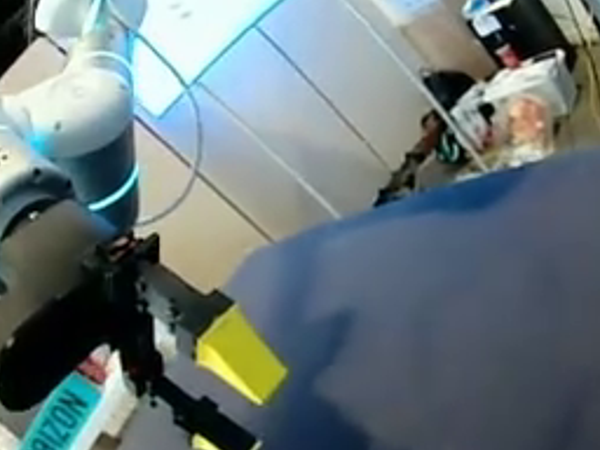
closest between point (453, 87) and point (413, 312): point (413, 312)
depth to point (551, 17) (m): 2.32
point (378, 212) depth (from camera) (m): 0.69
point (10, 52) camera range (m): 5.71
